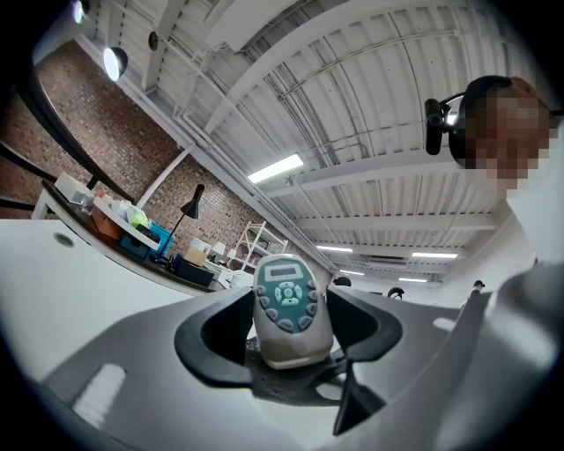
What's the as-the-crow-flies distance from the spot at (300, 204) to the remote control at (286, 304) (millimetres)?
approx. 3467 mm
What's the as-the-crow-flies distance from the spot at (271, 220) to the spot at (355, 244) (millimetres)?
approx. 2976 mm
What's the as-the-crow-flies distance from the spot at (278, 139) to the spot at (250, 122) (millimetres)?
approx. 552 mm
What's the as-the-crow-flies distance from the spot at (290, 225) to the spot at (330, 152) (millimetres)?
approx. 2399 mm
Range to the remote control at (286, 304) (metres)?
approx. 0.098 m
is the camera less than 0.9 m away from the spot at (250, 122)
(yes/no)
no
